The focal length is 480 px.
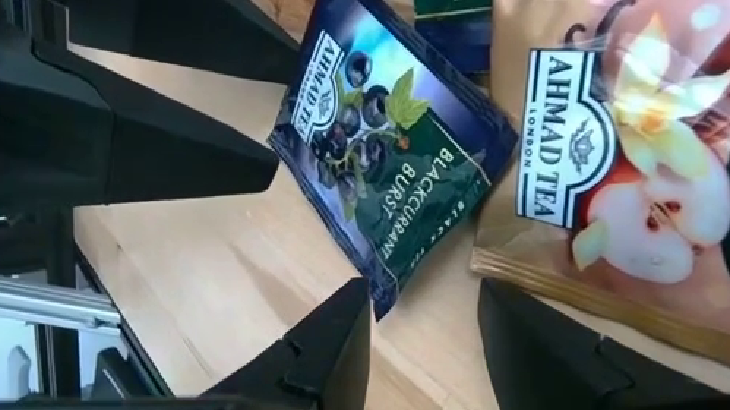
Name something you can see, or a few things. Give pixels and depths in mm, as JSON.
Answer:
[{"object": "cinnamon-and-apple sachet", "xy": [657, 155], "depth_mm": 72}]

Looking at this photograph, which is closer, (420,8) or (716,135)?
(716,135)

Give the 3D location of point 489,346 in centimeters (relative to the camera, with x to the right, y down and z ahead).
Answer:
(2.5, 2.8, 9.4)

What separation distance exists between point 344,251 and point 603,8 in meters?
0.077

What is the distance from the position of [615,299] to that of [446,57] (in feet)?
0.185

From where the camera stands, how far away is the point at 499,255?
0.092 metres

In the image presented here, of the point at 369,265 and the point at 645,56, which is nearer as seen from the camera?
the point at 645,56

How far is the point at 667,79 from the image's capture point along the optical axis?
0.071 m

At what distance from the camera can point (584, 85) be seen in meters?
0.078

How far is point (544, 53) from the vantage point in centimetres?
8.3

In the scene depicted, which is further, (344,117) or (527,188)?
(344,117)

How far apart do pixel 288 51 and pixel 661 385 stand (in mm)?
115

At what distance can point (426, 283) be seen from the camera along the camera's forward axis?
107 millimetres

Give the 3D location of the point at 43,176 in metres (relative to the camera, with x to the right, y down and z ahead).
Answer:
(-0.063, -0.006, 0.096)

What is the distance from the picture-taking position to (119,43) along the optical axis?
14.3cm

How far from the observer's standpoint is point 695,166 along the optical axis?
6.9cm

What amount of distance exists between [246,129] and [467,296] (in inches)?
3.58

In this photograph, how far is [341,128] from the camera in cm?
11.7
